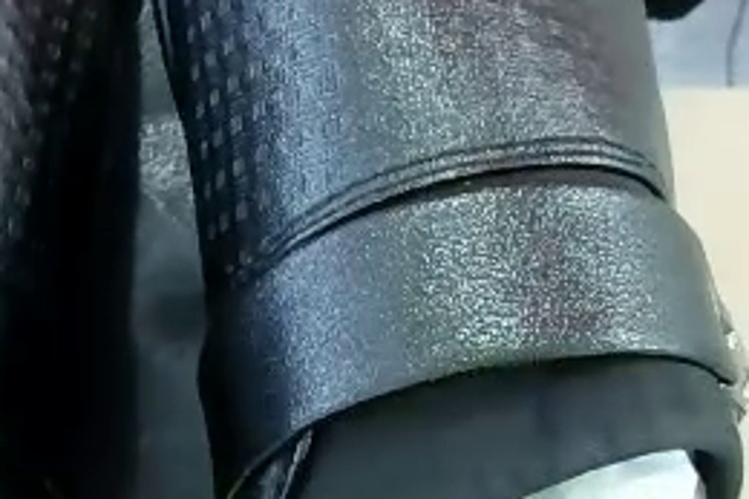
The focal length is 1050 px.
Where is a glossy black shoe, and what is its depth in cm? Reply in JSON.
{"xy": [456, 272], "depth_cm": 11.0}
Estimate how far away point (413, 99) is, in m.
0.119
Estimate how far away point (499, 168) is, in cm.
11.4
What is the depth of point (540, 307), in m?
0.107
